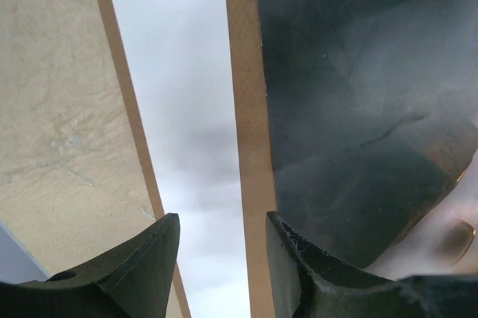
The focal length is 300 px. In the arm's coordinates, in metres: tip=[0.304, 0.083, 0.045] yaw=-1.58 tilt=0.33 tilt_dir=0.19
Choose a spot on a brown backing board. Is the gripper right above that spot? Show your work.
Brown backing board: pixel (256, 178)
Going straight down, the gripper lands at: (228, 182)
Error right in the picture ≈ 0.016 m
Error up in the picture ≈ 0.004 m
Picture right, in the arm's axes = (cos(yaw), sin(yaw)) = (cos(-1.58), sin(-1.58)) = (-0.009, -1.000)
Picture up, in the arm's axes = (-sin(yaw), cos(yaw)) = (1.000, -0.009)
Move = error right · picture right + error up · picture up = 0.016 · (-0.009, -1.000) + 0.004 · (1.000, -0.009) = (0.004, -0.016) m
Target = tip + move = (0.304, 0.083) + (0.004, -0.016) = (0.308, 0.067) m
Length of the move = √(0.004² + (-0.016)²) = 0.016 m
Lined up (within 0.02 m)? 0.016 < 0.02, so yes
